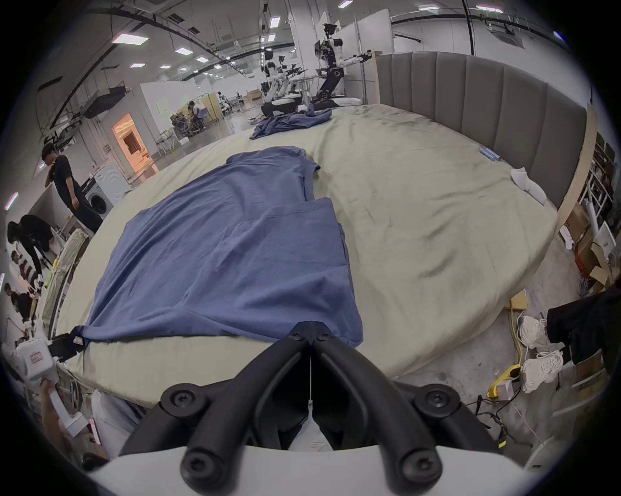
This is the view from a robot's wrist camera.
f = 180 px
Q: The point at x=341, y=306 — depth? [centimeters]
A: 16.0 centimeters
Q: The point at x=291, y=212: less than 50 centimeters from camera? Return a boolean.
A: true
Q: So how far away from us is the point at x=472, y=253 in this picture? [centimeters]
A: 18.1 centimeters
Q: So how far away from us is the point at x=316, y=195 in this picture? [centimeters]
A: 30.3 centimeters
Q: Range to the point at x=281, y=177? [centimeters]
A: 34.6 centimeters
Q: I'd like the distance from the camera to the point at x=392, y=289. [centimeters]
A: 17.7 centimeters
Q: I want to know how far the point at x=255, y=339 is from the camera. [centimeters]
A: 16.5 centimeters
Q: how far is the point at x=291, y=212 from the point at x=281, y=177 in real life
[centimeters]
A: 14.4 centimeters
